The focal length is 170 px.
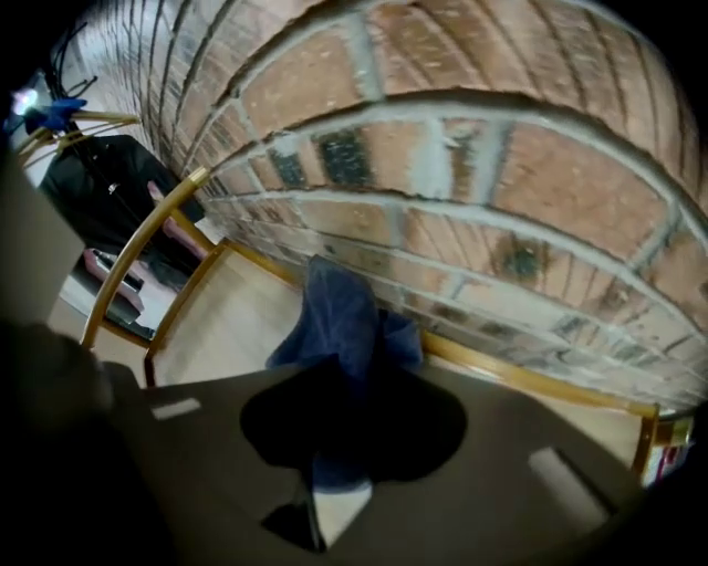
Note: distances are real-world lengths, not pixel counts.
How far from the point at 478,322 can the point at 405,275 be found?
122 millimetres

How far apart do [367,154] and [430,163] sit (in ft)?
0.136

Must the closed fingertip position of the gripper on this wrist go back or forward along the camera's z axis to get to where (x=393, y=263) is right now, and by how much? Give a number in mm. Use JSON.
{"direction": "forward", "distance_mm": 81}

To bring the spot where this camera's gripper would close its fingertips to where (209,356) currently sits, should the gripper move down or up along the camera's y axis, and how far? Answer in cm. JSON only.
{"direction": "down", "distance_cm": 4.2}

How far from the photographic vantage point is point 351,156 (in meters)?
0.102

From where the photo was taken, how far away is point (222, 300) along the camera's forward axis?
0.651 feet

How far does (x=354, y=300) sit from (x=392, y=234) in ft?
0.255

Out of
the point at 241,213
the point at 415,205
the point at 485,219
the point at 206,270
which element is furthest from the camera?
the point at 241,213

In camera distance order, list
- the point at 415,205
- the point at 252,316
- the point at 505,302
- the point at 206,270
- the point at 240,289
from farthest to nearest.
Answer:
the point at 206,270
the point at 240,289
the point at 252,316
the point at 505,302
the point at 415,205

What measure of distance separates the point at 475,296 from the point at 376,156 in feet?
0.535

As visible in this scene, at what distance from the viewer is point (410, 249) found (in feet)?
0.502

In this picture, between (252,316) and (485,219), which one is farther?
(252,316)

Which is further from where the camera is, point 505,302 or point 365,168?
point 505,302

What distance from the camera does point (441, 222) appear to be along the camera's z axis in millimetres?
111

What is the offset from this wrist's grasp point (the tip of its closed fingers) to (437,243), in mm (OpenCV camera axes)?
(76, -83, 23)

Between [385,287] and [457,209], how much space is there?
0.169m

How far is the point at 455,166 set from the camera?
2.94 inches

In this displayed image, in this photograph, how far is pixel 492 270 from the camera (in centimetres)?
11.6

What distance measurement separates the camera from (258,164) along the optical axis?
152 millimetres

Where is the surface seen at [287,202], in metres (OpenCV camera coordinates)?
(-0.085, -0.096, 0.192)

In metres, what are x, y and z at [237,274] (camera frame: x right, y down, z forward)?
(-0.172, -0.007, 0.216)

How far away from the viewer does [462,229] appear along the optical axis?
0.105 meters

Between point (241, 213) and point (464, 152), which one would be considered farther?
point (241, 213)

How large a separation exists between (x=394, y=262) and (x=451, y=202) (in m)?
0.099

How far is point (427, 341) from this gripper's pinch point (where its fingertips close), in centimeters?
5.9

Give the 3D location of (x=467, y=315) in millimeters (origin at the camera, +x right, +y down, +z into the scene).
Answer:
(147, 48, 192)

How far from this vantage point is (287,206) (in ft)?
0.654
